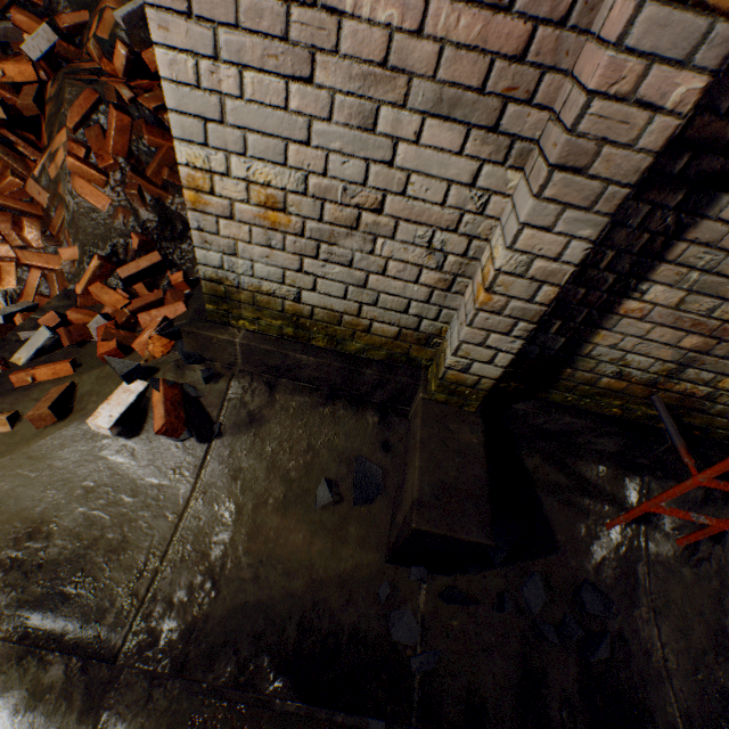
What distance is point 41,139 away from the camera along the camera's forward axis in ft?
10.5

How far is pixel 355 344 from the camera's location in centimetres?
204

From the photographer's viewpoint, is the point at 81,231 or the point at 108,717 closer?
the point at 108,717

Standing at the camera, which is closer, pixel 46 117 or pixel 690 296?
pixel 690 296

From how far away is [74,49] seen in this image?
2.96 metres

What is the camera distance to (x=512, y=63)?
42.9 inches

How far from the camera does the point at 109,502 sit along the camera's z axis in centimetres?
184

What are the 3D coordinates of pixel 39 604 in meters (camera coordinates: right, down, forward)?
(-1.40, 1.03, 1.57)

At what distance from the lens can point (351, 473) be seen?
2.04 metres

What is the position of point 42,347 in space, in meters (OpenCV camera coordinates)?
(-2.06, -0.11, 2.34)

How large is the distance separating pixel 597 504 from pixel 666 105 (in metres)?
1.97

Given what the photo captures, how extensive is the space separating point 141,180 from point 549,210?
2.87 m

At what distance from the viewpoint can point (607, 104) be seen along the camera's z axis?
37.7 inches

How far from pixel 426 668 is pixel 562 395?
1527 millimetres

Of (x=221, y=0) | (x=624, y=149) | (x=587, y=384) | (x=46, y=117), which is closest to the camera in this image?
(x=624, y=149)

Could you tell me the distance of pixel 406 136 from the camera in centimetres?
127

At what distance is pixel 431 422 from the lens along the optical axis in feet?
6.12

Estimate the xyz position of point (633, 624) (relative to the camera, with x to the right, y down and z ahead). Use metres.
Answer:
(1.40, 1.35, 1.90)

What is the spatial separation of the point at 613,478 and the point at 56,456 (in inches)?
122

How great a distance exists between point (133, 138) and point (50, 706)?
10.6ft

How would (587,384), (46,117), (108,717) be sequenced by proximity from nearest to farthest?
(108,717) → (587,384) → (46,117)

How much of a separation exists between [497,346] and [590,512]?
1272 mm

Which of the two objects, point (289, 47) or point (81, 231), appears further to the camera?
point (81, 231)
